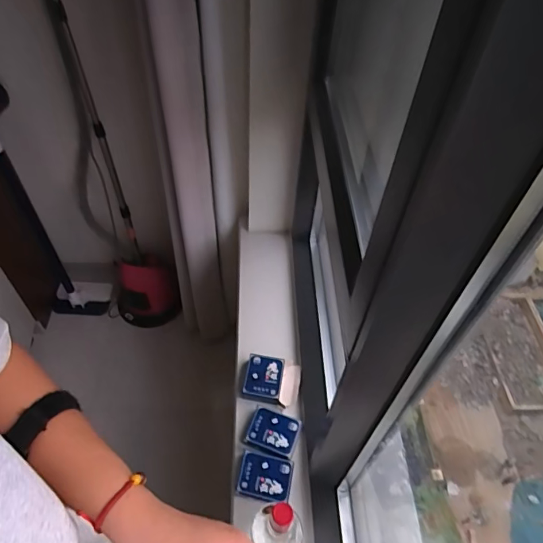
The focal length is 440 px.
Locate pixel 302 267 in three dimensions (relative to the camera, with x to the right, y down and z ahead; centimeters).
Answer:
(8.7, -0.9, 131.6)

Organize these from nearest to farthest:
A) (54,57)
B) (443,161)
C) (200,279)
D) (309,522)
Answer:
(443,161)
(309,522)
(54,57)
(200,279)

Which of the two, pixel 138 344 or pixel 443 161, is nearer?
pixel 443 161

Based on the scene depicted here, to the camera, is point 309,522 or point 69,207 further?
point 69,207

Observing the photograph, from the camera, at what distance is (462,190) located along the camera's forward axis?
318 mm

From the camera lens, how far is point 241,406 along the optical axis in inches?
38.66

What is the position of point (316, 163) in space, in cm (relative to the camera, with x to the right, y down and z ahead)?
(11.5, -28.5, 118.7)

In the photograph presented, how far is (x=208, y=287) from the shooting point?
65.01 inches

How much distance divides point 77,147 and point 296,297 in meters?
0.820

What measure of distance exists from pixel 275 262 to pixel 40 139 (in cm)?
84.4

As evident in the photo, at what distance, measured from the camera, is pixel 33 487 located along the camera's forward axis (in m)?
0.285

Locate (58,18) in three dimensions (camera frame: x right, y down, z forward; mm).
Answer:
(-502, -592, 1005)

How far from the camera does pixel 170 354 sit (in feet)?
5.705

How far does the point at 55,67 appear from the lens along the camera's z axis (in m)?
1.128

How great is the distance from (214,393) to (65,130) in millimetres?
1084

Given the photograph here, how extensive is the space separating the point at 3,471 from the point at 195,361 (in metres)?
1.481

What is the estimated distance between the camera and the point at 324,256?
1.266m

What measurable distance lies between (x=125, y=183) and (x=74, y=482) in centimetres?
122.8

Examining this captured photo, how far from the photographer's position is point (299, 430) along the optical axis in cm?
91.7

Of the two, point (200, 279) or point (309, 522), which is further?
point (200, 279)

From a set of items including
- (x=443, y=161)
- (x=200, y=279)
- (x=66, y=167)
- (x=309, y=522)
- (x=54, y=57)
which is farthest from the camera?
(x=200, y=279)

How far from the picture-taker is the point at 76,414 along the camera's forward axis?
375 millimetres

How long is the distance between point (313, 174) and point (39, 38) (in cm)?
77.6
